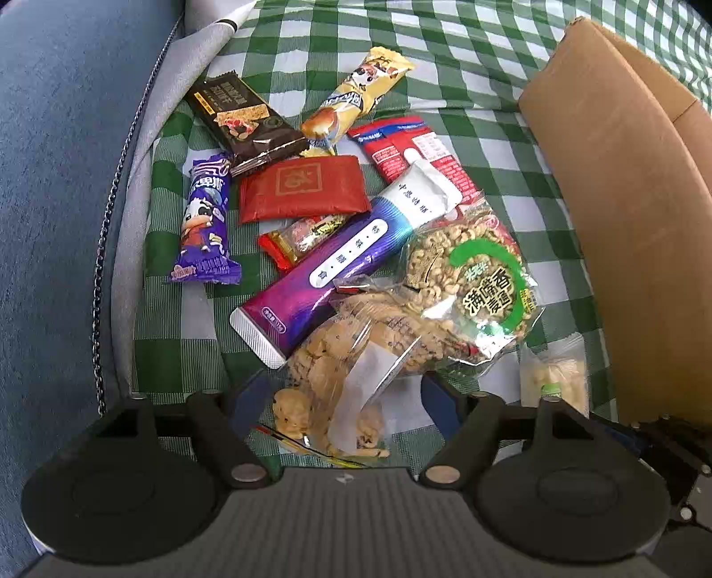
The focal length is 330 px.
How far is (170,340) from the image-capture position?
0.145 m

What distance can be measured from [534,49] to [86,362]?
538 mm

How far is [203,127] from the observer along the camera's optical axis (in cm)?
20.9

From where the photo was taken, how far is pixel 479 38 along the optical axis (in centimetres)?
28.3

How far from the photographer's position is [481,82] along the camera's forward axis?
25.6cm

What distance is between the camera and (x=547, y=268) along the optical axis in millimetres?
210

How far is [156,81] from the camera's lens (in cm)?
19.2

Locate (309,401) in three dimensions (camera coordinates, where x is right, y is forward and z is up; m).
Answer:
(-0.017, 0.144, -0.047)

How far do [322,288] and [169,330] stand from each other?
0.270 ft

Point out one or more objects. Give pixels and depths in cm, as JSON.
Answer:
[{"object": "purple tube-shaped pack", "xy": [338, 267], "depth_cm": 17.8}, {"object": "red packet", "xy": [303, 189], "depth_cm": 18.6}, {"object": "round grain-cake pack", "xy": [476, 285], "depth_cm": 16.8}, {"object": "purple cow-print candy", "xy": [207, 227], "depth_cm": 14.9}, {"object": "box wall", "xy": [623, 200], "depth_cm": 16.1}, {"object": "green checked cloth", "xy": [467, 58], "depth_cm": 27.0}]

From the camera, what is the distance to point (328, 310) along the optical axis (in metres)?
0.175

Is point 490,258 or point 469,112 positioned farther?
point 469,112

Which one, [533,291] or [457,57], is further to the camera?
[457,57]

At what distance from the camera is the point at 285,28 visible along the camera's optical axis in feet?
0.797

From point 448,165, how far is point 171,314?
0.197 m

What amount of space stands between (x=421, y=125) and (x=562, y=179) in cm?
12.8

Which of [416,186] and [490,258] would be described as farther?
[416,186]

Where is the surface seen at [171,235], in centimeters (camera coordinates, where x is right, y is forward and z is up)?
(-9.5, 15.8, 3.3)
